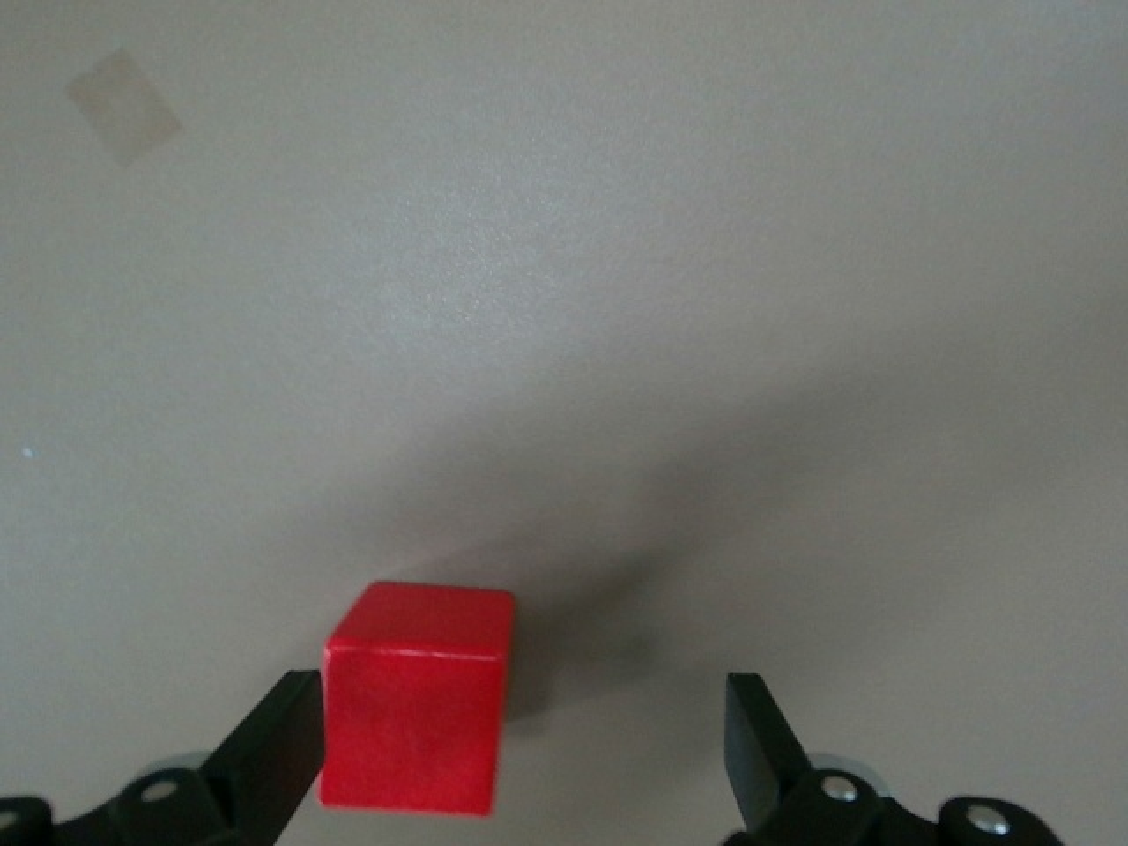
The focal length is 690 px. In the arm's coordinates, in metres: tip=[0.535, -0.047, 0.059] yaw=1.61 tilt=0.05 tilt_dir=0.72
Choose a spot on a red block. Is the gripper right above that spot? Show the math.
Red block: pixel (416, 660)
Going straight down, the gripper lands at: (531, 597)
Offset right in the image ≈ -0.027 m
Offset up in the image ≈ 0.005 m (as if seen from straight overhead; perspective puts the point's pixel below the landing spot)
Image right, in the arm's axes = (cos(yaw), sin(yaw)) = (cos(1.61), sin(1.61)) = (-0.039, 0.999)
Image up, in the arm's axes = (-sin(yaw), cos(yaw)) = (-0.999, -0.039)
Move = offset right * image right + offset up * image up = -0.027 * (-0.039, 0.999) + 0.005 * (-0.999, -0.039) = (-0.004, -0.027) m
Goal = tip + move = (0.535, -0.047) + (-0.004, -0.027) = (0.531, -0.074) m
Length of the move = sqrt((-0.004)^2 + (-0.027)^2) = 0.027 m
Lined up (within 0.02 m)? 0.027 >= 0.02, so no
